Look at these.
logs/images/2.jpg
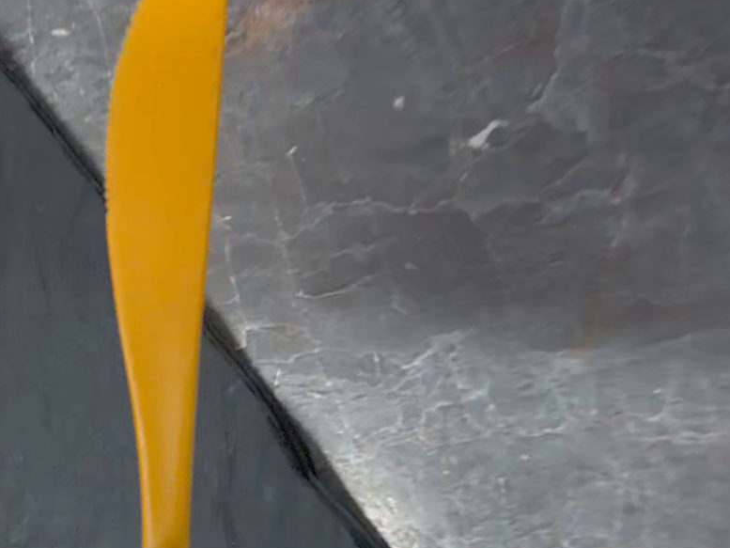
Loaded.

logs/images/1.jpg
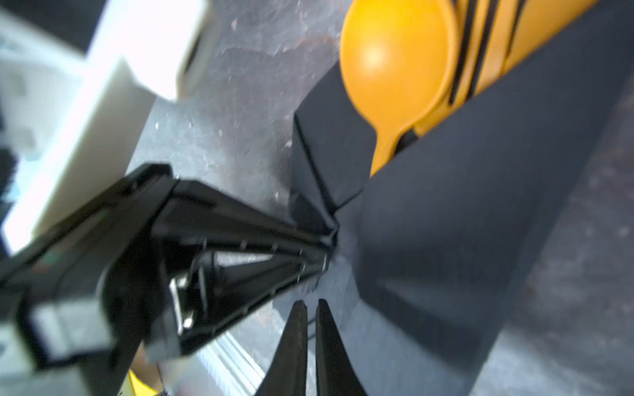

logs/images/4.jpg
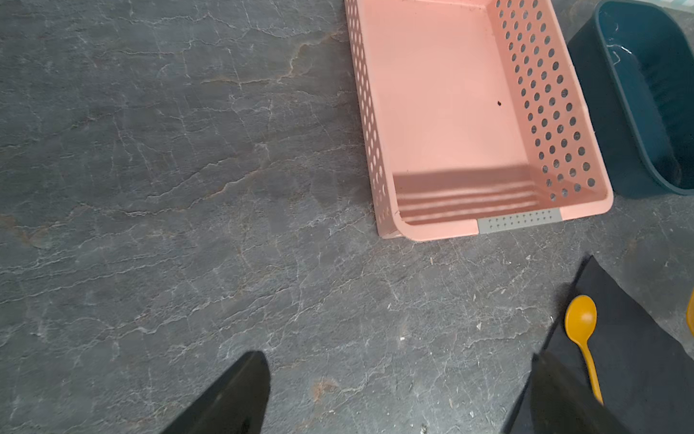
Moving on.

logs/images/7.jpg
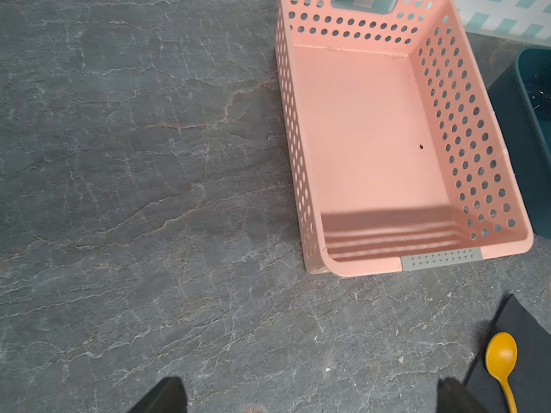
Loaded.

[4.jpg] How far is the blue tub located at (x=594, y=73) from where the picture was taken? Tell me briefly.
Somewhere near 33.5 cm.
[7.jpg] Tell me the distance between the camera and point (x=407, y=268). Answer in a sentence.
It's about 23.0 cm away.
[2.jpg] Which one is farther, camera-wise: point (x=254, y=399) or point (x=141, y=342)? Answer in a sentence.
Point (x=254, y=399) is the more distant one.
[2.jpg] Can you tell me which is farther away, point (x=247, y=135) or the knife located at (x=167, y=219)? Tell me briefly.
point (x=247, y=135)
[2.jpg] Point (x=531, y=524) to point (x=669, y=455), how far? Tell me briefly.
About 3.3 cm.
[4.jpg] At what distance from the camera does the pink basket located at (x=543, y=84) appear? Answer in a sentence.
I'd estimate 30.9 cm.
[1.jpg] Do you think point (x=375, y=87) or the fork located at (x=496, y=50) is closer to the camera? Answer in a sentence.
The fork located at (x=496, y=50) is closest.
